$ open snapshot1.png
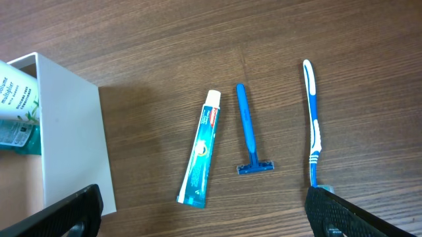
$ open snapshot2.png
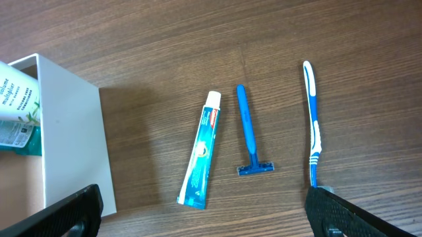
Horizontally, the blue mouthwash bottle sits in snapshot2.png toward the left.
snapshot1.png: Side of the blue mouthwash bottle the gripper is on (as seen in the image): right
